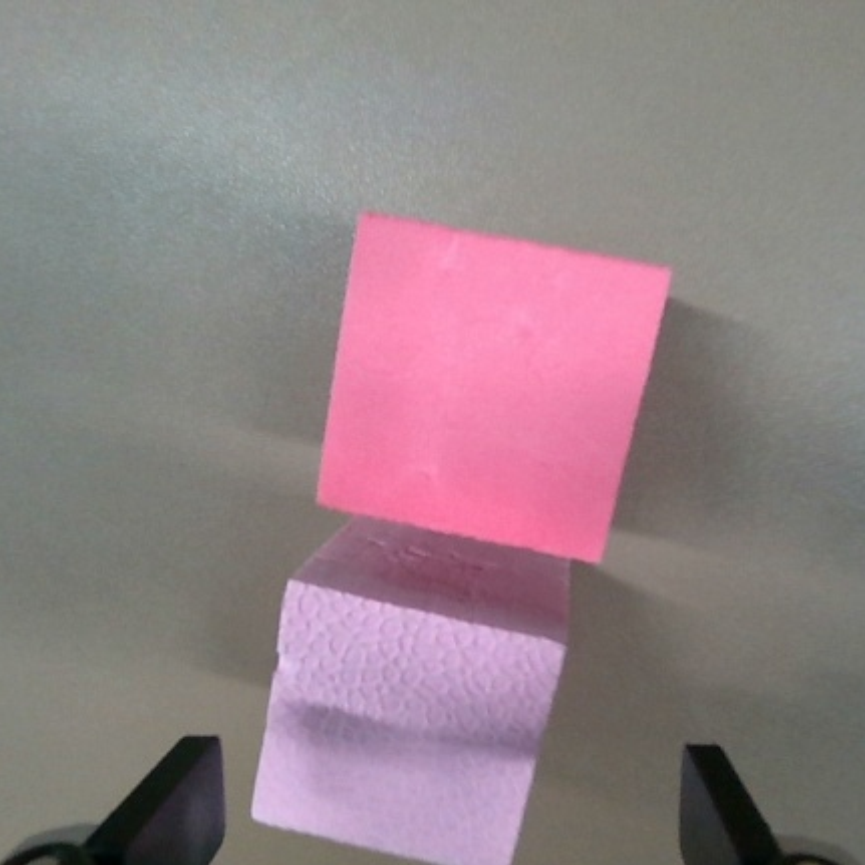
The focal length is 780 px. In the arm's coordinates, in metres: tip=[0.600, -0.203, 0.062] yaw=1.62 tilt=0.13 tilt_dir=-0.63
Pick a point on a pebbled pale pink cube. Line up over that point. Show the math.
Pebbled pale pink cube: at (412, 725)
Going straight down, the gripper lands at: (455, 775)
Error right in the image ≈ -0.008 m
Error up in the image ≈ 0.011 m
Image right, in the arm's axes = (cos(yaw), sin(yaw)) = (cos(1.62), sin(1.62)) = (-0.049, 0.999)
Image up, in the arm's axes = (-sin(yaw), cos(yaw)) = (-0.999, -0.049)
Move = error right · image right + error up · image up = -0.008 · (-0.049, 0.999) + 0.011 · (-0.999, -0.049) = (-0.011, -0.009) m
New position = tip + move = (0.600, -0.203) + (-0.011, -0.009) = (0.589, -0.212) m
Length of the move = √((-0.011)² + (-0.009)²) = 0.014 m
Lined up to begin with (within 0.02 m)? 0.014 < 0.02, so yes
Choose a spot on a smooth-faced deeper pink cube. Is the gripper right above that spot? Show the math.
Smooth-faced deeper pink cube: at (490, 384)
Going straight down, the gripper lands at: (455, 775)
Error right in the image ≈ 0.009 m
Error up in the image ≈ 0.083 m
Image right, in the arm's axes = (cos(yaw), sin(yaw)) = (cos(1.62), sin(1.62)) = (-0.049, 0.999)
Image up, in the arm's axes = (-sin(yaw), cos(yaw)) = (-0.999, -0.049)
Move = error right · image right + error up · image up = 0.009 · (-0.049, 0.999) + 0.083 · (-0.999, -0.049) = (-0.083, 0.005) m
New position = tip + move = (0.600, -0.203) + (-0.083, 0.005) = (0.517, -0.198) m
Length of the move = √((-0.083)² + 0.005²) = 0.083 m
Lined up (within 0.02 m)? 0.083 ≥ 0.02, so no
